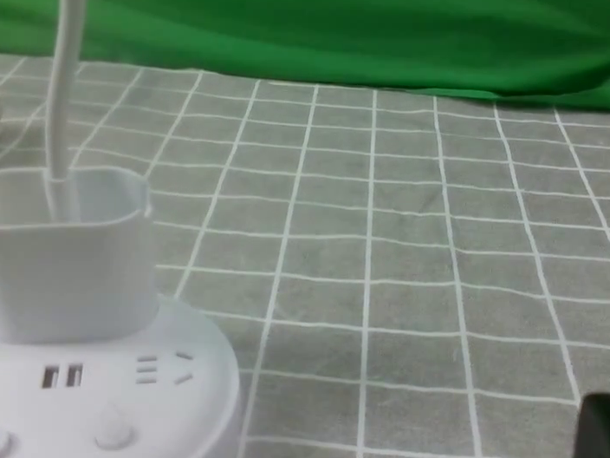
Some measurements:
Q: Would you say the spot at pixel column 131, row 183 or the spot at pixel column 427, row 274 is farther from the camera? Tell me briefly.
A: Probably the spot at pixel column 427, row 274.
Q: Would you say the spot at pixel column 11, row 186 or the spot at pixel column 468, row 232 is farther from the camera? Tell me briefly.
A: Probably the spot at pixel column 468, row 232.
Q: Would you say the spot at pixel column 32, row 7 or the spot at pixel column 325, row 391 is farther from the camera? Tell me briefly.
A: Probably the spot at pixel column 32, row 7.
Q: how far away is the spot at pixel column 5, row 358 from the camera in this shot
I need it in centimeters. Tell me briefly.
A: 30.1 cm, roughly.
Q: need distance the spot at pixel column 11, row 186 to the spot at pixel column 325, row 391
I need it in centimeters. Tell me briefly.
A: About 14.3 cm apart.
